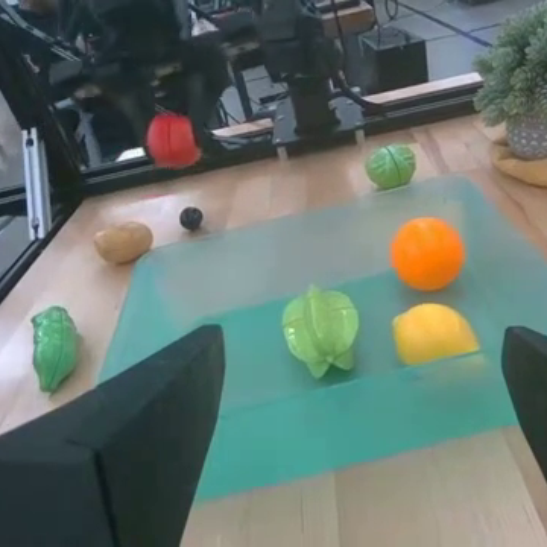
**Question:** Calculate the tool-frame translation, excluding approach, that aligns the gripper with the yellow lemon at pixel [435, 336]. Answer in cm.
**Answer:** 5.4 right; 8.2 down

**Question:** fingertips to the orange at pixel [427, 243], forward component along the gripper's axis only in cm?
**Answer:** 23.8

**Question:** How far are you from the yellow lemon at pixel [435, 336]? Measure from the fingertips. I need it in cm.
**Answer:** 18.8

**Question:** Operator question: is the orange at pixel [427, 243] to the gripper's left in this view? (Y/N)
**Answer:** N

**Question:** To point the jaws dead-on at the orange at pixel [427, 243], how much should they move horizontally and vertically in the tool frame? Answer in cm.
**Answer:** 6.2 right; 5.0 down

